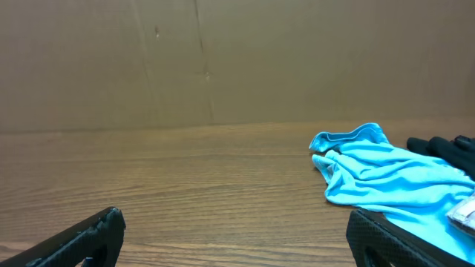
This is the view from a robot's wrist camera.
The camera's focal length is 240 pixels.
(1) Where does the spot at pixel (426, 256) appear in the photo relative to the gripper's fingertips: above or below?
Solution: Below
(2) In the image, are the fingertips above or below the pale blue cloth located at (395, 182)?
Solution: Below
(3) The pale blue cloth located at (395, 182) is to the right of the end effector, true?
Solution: Yes
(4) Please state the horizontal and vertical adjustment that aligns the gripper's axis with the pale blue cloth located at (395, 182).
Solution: Right 232 mm, down 139 mm
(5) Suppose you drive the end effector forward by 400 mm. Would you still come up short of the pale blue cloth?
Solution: No
